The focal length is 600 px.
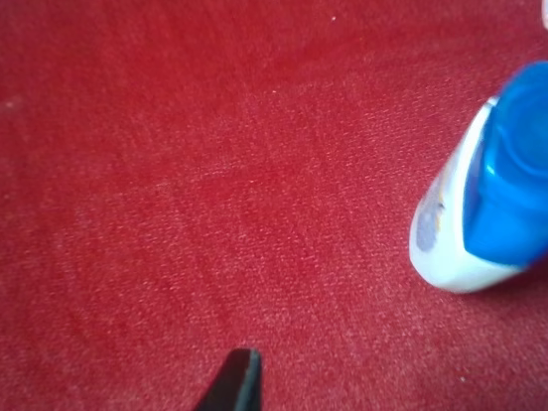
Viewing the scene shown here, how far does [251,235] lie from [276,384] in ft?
0.247

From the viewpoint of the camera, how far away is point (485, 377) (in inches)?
11.46

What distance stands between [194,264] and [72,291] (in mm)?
65

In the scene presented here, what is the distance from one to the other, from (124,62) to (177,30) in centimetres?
3.5

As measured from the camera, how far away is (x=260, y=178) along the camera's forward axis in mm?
319

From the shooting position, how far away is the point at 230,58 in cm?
33.5

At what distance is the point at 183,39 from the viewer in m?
0.340

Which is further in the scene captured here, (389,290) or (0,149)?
(0,149)

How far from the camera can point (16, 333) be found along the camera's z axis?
1.051ft

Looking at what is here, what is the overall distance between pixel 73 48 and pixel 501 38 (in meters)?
0.237

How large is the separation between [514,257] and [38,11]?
299 mm

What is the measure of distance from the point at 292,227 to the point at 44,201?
0.136 meters

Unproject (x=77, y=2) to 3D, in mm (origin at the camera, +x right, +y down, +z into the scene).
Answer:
(-113, -117, 352)

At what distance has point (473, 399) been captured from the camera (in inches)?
11.41

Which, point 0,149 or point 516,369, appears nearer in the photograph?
point 516,369

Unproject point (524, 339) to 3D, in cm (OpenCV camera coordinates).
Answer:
(12.1, 6.5, 29.2)

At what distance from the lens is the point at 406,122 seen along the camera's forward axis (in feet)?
1.041

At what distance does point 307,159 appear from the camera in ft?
1.045

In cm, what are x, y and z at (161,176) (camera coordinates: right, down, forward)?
(-6.1, -1.6, 32.6)

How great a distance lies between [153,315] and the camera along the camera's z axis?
12.27 inches
